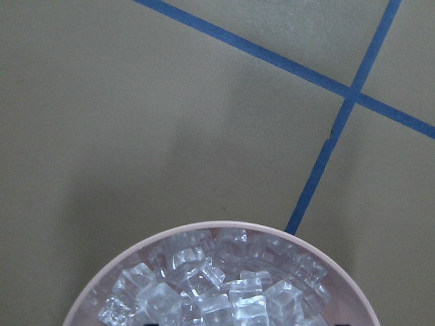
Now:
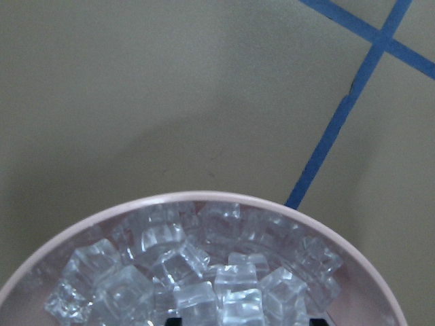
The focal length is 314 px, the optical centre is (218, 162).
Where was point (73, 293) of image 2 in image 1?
[121, 304]
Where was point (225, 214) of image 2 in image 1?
[235, 239]
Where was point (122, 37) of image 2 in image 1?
[149, 105]
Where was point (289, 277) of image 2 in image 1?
[289, 288]
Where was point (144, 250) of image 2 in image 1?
[175, 268]
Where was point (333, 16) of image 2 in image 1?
[311, 79]
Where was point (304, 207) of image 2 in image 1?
[301, 231]
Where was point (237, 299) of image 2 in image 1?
[247, 303]
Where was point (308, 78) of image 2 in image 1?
[296, 127]
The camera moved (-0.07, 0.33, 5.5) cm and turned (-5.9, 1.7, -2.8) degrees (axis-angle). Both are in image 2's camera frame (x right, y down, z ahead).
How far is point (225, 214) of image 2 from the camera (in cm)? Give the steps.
In image 1: (235, 239)
Lens distortion: small
With the camera's turn undone = (235, 239) rotated by (5.9, -1.7, 2.8) degrees = (223, 206)
Disparity in y = 206 − 214 = -8 px, too small to triangulate
Depth ≈ 17.6 cm
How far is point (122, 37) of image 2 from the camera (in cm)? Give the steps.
In image 1: (149, 105)
Lens distortion: small
With the camera's turn undone = (149, 105) rotated by (5.9, -1.7, 2.8) degrees = (141, 67)
Disparity in y = 67 − 37 = 30 px
Pixels from centre = 67 − 162 = -95 px
Depth = (focal length × move down − pixels from centre × move ahead) / disparity = (314 × 0.33 − (-95) × 5.5) / 30 = (103.62 − (-522.5)) / 30 = 626.12 / 30 = 20.9 cm
